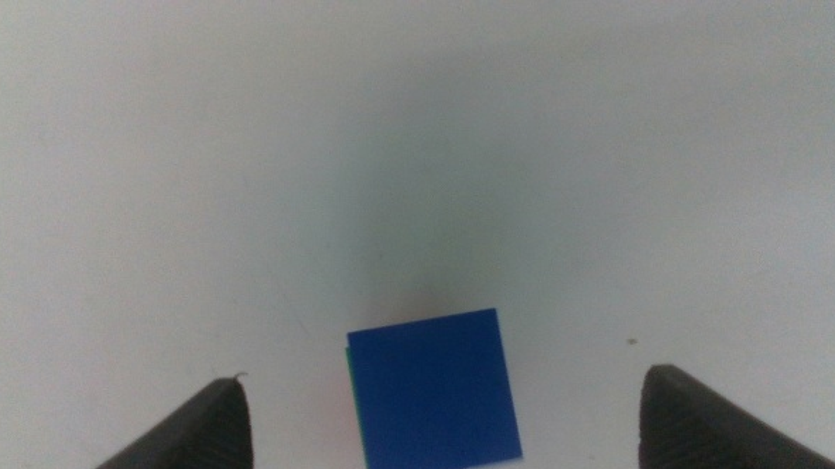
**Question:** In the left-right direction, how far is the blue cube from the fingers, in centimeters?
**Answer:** 0.3 cm left

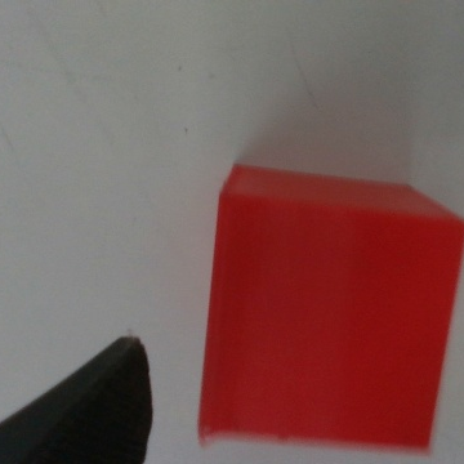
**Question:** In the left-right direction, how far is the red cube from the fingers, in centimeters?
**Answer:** 0.3 cm right

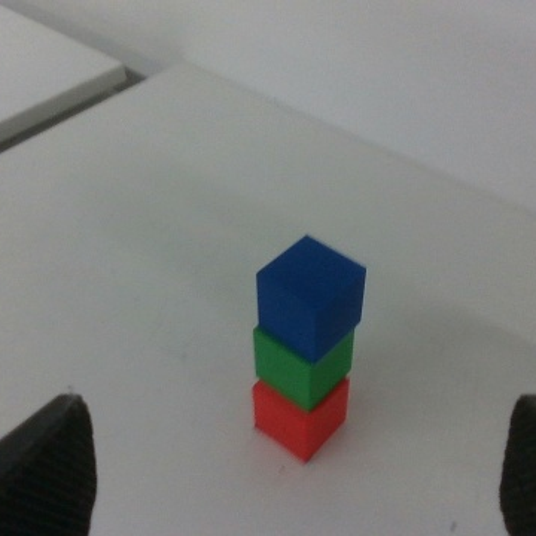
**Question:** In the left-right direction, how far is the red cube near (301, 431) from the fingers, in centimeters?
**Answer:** 1.8 cm right

